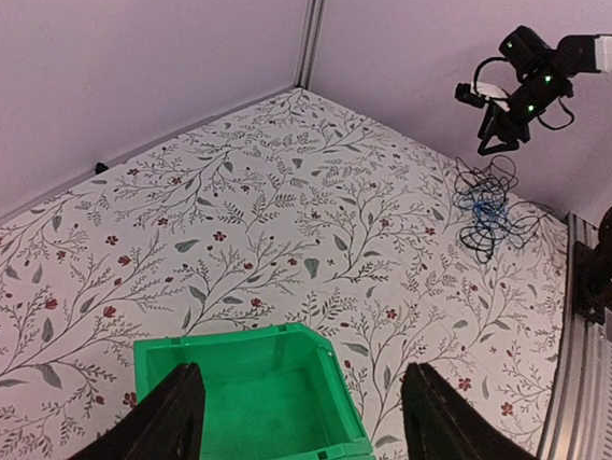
To aim the arm at the green divided bin seen at (278, 398), jog it 0.02 m to the left and 0.22 m down.
